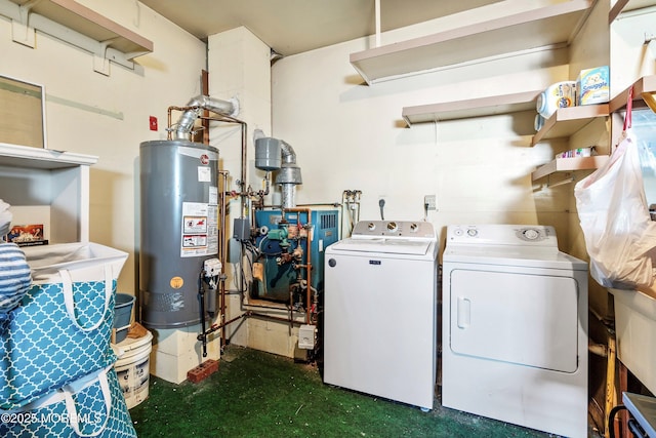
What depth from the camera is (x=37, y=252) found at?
4.29ft

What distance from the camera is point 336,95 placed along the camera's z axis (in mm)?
2840

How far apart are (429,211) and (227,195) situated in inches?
69.0

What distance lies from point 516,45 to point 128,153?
2.96 metres

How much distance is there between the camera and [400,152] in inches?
102

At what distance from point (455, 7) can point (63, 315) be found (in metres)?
3.05

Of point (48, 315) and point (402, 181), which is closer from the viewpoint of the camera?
point (48, 315)

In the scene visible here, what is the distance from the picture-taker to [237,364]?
234cm

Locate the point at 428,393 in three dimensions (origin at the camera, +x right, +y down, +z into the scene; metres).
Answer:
(0.61, 1.06, 1.79)

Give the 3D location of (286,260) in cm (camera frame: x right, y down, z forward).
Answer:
(-32, 32, 231)

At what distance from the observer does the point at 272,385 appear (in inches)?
81.7

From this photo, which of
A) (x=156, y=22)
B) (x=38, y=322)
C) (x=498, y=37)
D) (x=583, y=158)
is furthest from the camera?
(x=156, y=22)

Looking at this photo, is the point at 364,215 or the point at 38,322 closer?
the point at 38,322

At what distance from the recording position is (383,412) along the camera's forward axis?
1814mm

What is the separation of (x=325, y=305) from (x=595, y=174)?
64.1 inches

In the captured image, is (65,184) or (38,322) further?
(65,184)

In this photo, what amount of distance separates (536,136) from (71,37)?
3.16 m

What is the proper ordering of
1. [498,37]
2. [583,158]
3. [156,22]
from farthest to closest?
[156,22] > [498,37] > [583,158]

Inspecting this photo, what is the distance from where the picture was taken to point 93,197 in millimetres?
2066

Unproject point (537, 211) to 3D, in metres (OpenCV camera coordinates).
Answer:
(1.55, -0.05, 2.18)

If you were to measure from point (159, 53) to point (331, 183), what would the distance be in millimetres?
1814

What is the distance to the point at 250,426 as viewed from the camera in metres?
1.68

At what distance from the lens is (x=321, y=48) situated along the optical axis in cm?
291
